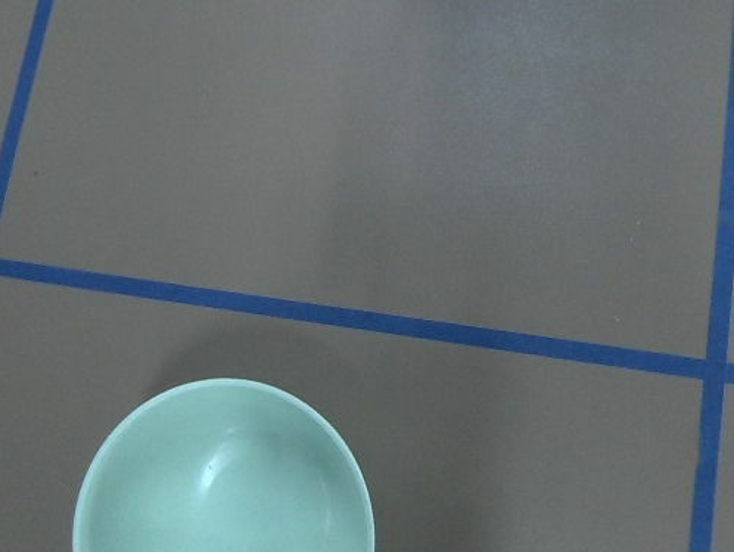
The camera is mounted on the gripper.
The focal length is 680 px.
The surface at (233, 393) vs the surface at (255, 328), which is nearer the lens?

surface at (233, 393)

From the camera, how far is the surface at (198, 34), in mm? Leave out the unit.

392

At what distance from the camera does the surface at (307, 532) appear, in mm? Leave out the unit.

339

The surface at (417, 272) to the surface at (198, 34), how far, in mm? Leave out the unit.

188

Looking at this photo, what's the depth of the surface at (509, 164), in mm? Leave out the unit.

356

